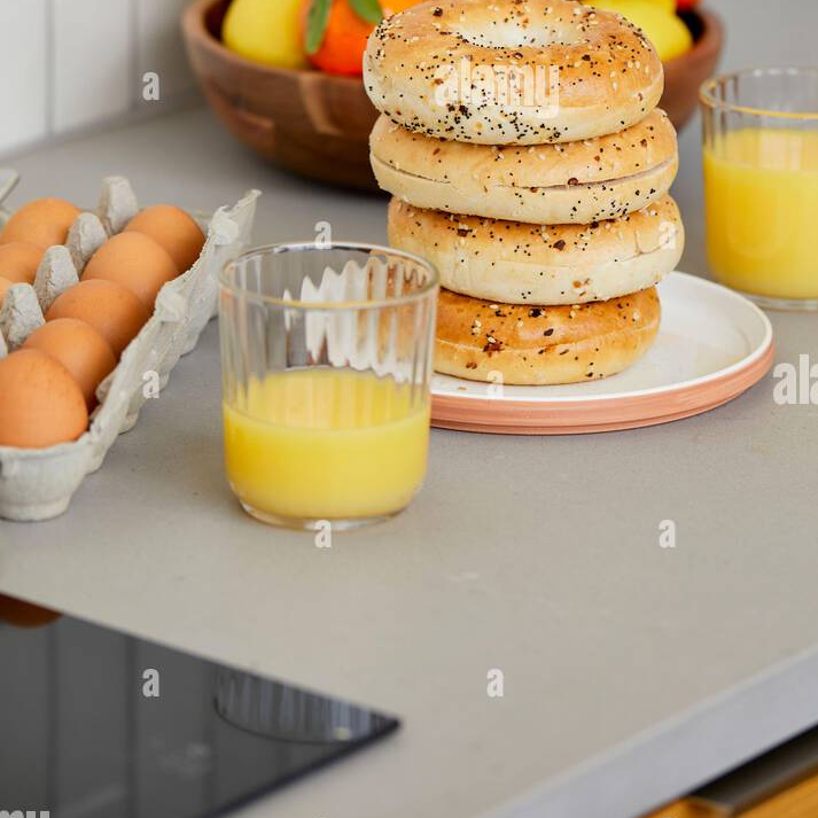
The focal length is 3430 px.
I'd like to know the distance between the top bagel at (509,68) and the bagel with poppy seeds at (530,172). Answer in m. about 0.04 m
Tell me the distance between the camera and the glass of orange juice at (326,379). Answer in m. about 1.18 m
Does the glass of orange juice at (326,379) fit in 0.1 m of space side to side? yes
